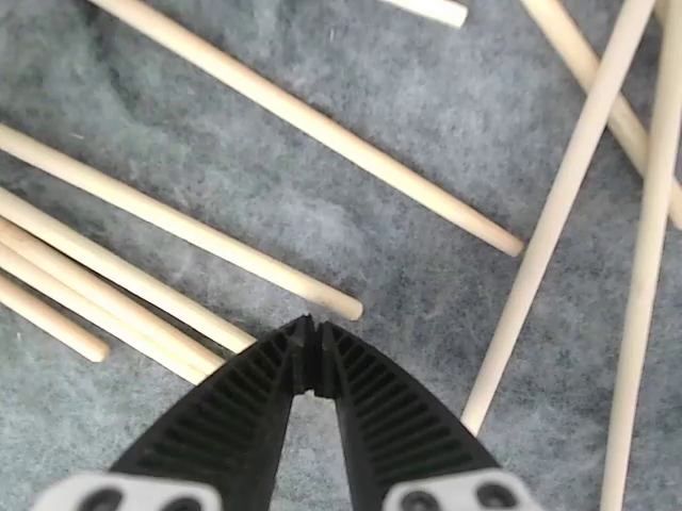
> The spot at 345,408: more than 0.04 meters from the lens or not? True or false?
True
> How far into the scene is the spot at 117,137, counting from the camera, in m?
About 0.127 meters
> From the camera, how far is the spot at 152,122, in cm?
About 12.7 centimeters
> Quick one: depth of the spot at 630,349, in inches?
About 5.4 inches
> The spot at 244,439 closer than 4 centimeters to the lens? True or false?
False
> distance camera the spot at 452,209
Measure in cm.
About 12.8 centimeters
